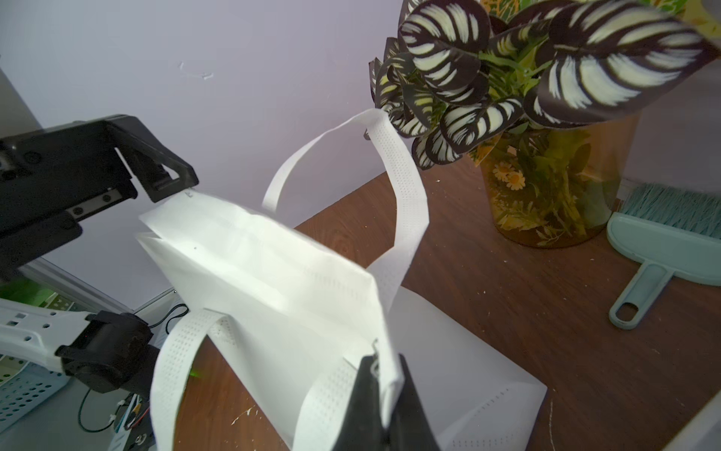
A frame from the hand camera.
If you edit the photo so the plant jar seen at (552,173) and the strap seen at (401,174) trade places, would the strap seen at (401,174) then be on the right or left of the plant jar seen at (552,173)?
Right
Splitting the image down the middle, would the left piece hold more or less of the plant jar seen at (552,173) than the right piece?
Less
